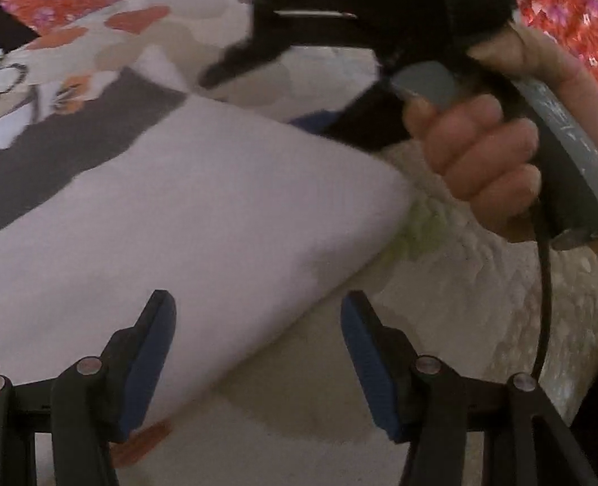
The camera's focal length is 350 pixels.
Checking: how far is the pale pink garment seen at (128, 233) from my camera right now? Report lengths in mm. Approximately 165 mm.
